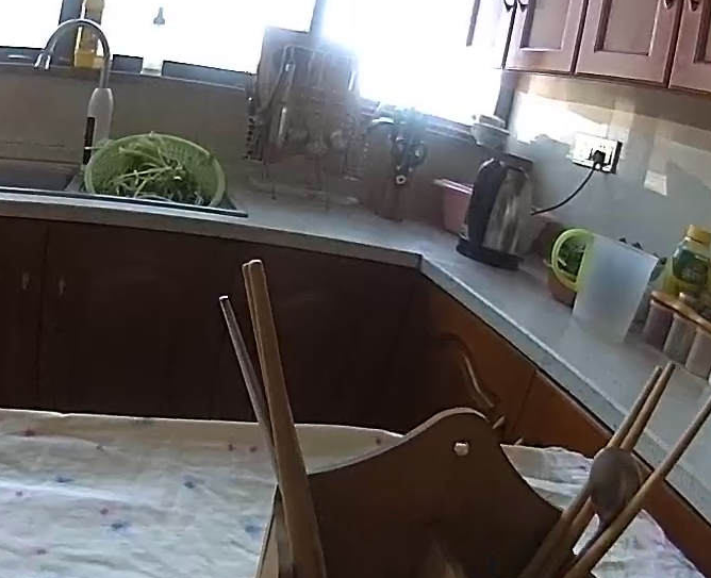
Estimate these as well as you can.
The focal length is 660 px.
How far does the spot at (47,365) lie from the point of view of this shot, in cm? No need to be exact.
Approximately 116 cm.

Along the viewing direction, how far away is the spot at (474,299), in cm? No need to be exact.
About 111 cm from the camera.

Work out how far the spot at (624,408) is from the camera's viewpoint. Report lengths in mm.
Estimated at 745 mm.

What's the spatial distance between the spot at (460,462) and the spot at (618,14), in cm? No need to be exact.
roughly 126 cm

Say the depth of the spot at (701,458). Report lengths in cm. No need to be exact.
The spot at (701,458) sits about 67 cm away.

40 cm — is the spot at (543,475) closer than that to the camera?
No.

